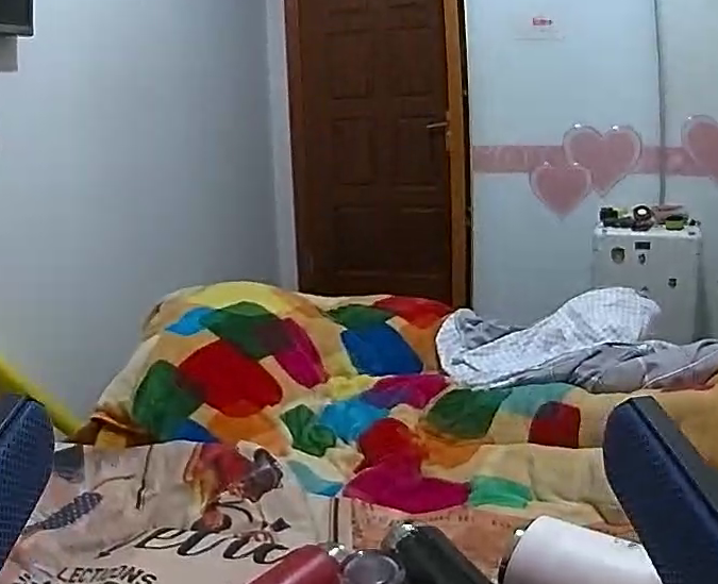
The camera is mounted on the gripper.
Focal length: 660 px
> Tell me if point (180, 33) is nearer to the camera than 3.9 m. Reply YES or NO.
YES
> How far into the scene is point (178, 171), counting from the camera? Roughly is fine.
About 2.4 m
> So how far away from us is point (403, 362) in this picture? Roughly is fine.
About 1.3 m
